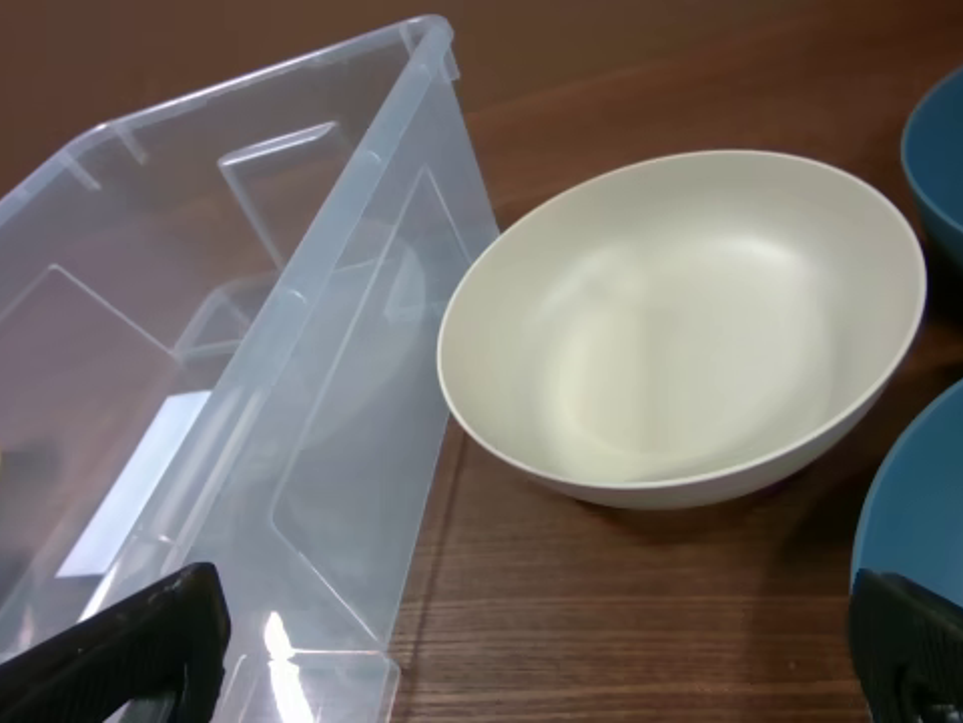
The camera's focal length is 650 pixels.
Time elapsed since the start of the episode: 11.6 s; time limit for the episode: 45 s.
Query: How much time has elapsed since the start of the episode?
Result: A total of 11.6 seconds has elapsed since the start of the episode.
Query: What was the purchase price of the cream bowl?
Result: Cannot be determined from the photo
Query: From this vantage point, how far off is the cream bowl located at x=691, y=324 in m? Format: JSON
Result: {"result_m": 0.320}
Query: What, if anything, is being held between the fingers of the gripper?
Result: Nothing
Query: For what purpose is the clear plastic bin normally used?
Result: Storing items
